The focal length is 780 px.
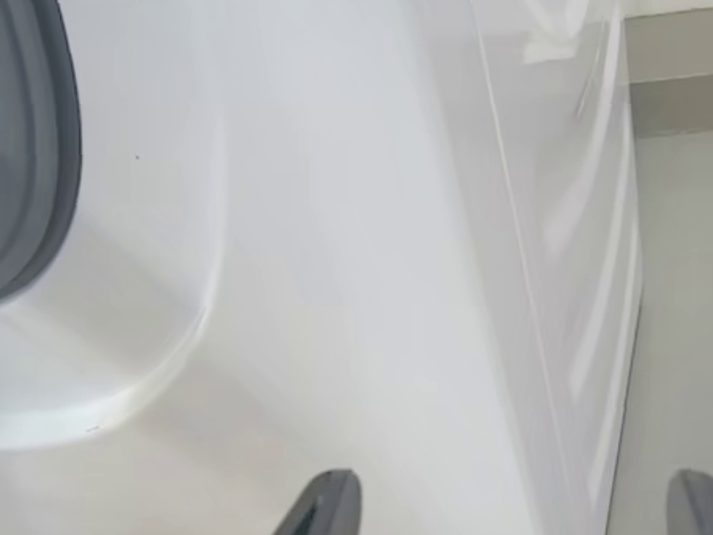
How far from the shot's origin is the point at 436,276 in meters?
0.263

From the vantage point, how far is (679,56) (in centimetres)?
97.9

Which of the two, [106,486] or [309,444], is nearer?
[309,444]

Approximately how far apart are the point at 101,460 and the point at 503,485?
212mm

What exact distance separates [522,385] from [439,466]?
0.051 metres

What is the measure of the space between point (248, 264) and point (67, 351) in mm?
147

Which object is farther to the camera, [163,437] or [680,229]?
[680,229]

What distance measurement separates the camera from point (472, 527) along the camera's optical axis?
0.348 m

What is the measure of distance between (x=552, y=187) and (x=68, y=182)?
0.203 meters

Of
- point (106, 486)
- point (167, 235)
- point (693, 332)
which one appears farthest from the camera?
point (693, 332)

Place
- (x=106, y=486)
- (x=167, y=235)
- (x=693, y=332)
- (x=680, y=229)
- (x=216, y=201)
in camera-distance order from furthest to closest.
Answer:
(x=680, y=229), (x=693, y=332), (x=106, y=486), (x=167, y=235), (x=216, y=201)

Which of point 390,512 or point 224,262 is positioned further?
point 390,512

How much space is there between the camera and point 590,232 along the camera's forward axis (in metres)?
0.451

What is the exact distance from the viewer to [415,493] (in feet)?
1.134

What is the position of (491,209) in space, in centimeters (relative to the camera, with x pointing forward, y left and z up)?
(27.6, -4.7, 2.0)

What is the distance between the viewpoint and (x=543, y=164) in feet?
1.137

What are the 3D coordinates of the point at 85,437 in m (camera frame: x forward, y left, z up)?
(0.407, 0.134, -0.086)

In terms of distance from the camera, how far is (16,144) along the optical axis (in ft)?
1.034

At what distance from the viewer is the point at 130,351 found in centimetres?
37.5

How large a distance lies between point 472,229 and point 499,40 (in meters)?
0.077

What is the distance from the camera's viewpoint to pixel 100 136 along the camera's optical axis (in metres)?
0.303

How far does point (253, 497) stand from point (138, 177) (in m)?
0.171

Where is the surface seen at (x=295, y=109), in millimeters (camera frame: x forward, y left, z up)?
(244, 17, 46)
